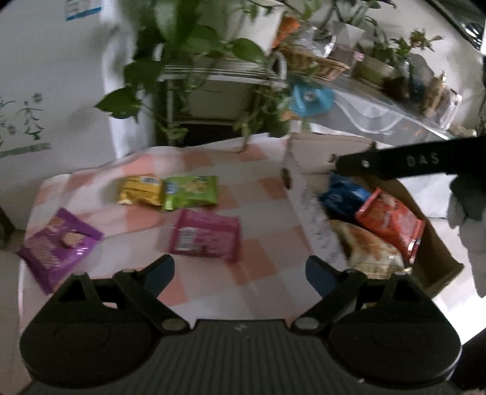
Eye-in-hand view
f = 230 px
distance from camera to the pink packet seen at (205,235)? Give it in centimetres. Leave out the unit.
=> 27.1
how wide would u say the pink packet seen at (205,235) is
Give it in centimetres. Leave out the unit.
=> 8.7
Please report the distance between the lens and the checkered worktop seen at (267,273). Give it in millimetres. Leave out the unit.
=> 260
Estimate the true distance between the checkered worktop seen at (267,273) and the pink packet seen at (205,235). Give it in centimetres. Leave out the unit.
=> 8.8
